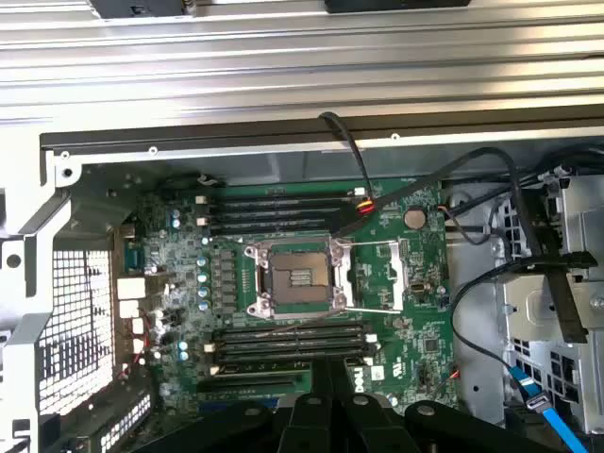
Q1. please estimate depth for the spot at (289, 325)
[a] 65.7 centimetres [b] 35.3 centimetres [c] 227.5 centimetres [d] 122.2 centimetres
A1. [b] 35.3 centimetres

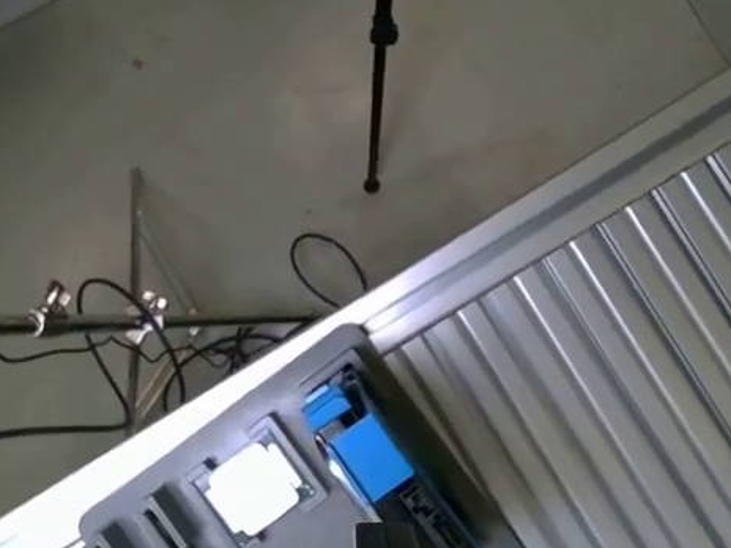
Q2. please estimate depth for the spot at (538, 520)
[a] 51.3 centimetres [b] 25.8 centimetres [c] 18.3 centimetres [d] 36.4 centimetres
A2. [d] 36.4 centimetres

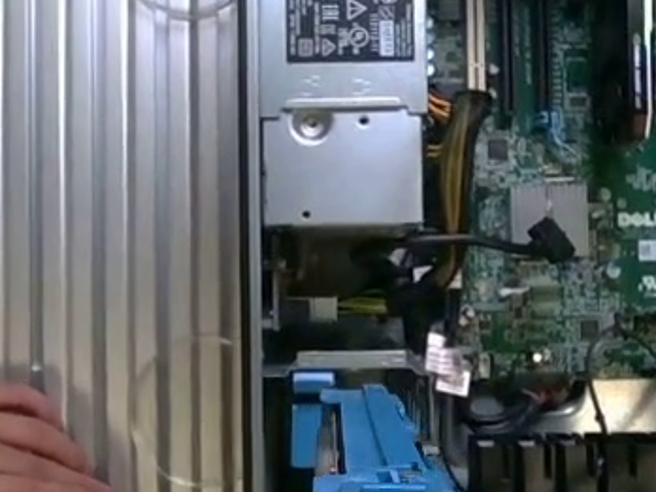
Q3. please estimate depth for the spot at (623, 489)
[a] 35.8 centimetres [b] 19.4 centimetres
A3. [a] 35.8 centimetres

